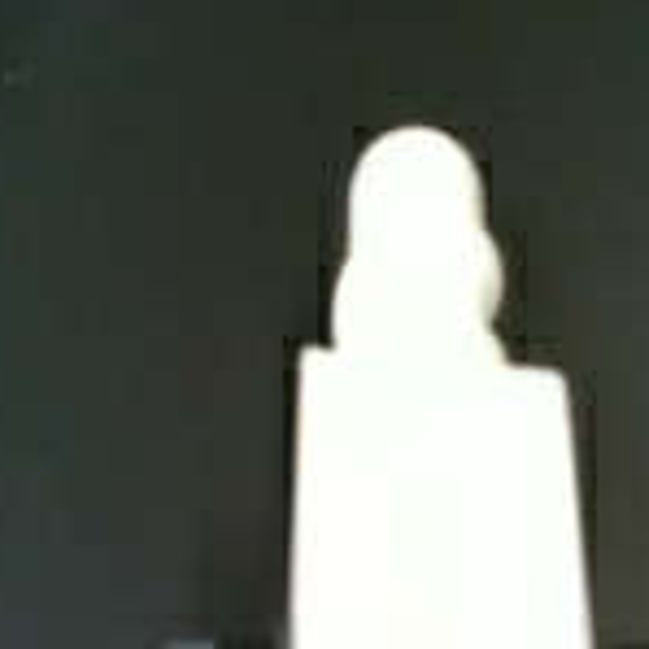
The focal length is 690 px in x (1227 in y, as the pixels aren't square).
Input: camera to point (180, 368) distance pls
Roughly is fine.
Output: 11 cm
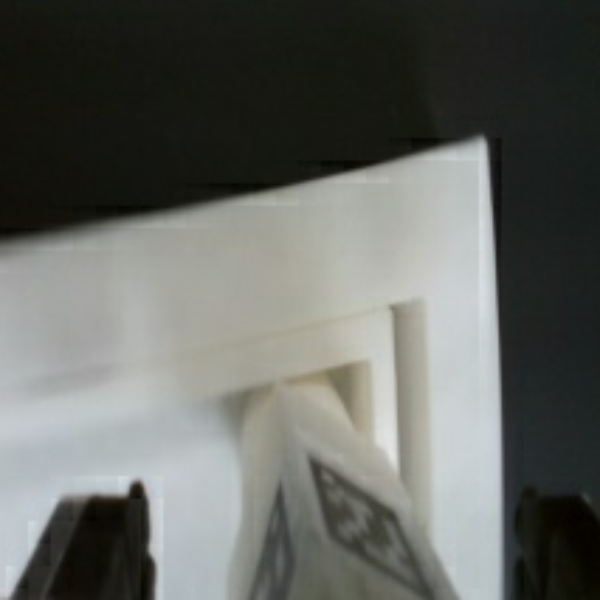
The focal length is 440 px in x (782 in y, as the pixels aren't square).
Input: camera to point (477, 209) distance pls
Roughly is fine.
Output: 11 cm
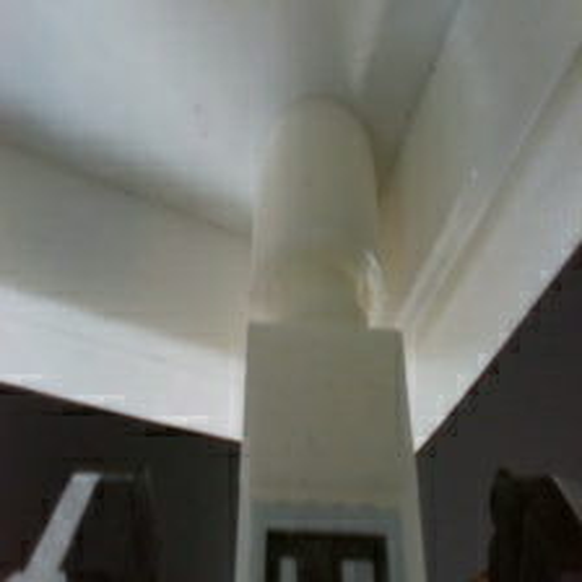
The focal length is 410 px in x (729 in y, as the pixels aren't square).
Input: camera to point (27, 515) distance pls
Roughly is fine.
Output: 23 cm
